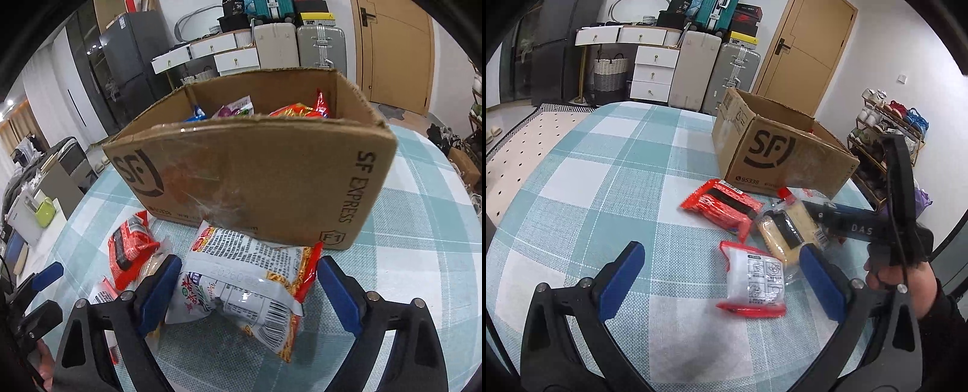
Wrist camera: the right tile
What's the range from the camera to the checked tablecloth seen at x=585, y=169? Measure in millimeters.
Close to 226 mm.
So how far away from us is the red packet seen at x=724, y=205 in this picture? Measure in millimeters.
Depth: 225 mm.
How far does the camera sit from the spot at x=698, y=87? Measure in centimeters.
It's roughly 177.5 cm from the lens.
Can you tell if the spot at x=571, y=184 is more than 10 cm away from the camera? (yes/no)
yes
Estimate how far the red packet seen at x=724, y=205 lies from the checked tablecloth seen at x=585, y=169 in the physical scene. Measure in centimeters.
Straight line: 21.6 cm.
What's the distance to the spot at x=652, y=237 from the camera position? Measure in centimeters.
Maybe 19.1 cm.
